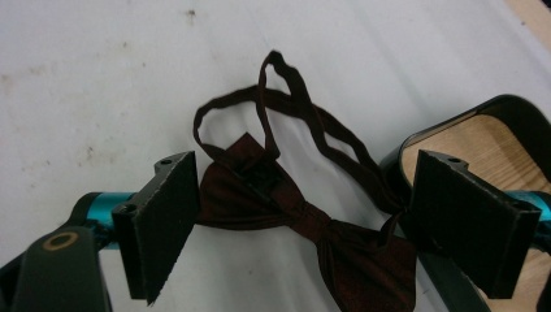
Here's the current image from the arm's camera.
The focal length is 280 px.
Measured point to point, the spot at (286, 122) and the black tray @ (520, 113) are fourteen centimetres apart.
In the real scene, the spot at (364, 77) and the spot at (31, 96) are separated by twenty-one centimetres, point to point.
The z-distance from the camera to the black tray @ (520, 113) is seventeen centimetres.
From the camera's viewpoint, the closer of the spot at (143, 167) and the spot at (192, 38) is the spot at (143, 167).
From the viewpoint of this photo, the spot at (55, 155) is sixteen centimetres away.
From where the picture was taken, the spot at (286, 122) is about eighteen centimetres away.
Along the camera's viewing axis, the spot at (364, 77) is nineteen centimetres out.
